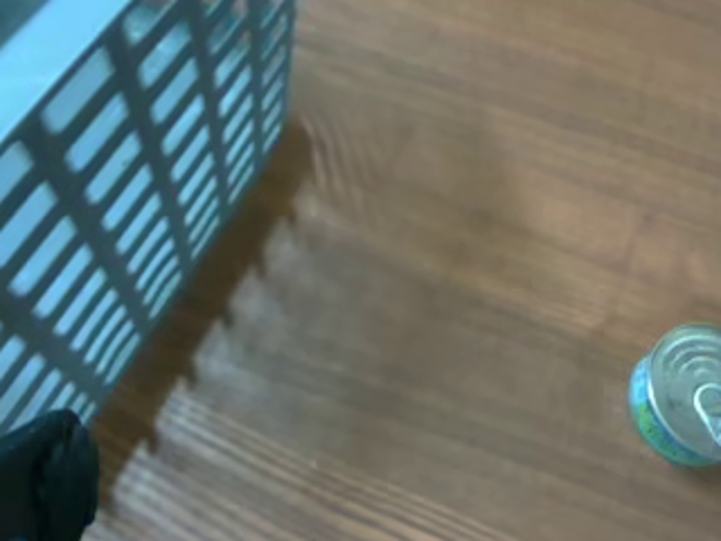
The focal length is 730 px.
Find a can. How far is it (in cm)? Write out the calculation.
Pixel: (701, 382)
Edge pixels: (702, 325), (702, 465)
Size in the image = 465 - 325 = 140 px
Physical size ≈ 7.6 cm
Distance = focal length * physical size / size in the image = 730 * 7.6 / 140 = 39.6 cm
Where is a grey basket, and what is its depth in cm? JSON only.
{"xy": [16, 98], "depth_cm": 15.9}
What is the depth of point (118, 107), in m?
0.228
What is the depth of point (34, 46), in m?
0.166
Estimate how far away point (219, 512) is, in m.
0.370
